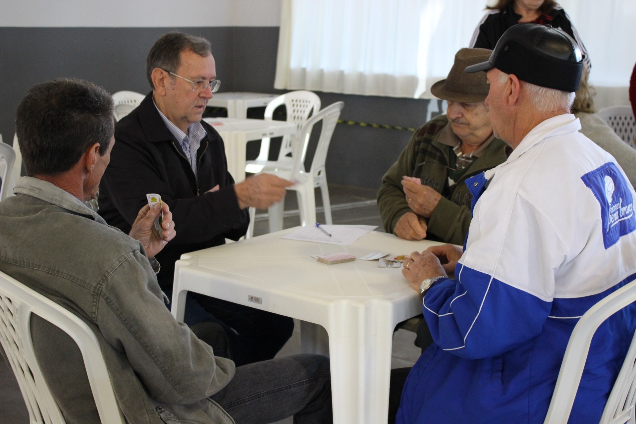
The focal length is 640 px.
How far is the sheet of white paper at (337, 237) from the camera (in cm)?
207.8
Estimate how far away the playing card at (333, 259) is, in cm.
176.5
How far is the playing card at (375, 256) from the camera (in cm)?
181.6
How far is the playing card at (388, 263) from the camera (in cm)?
175.4
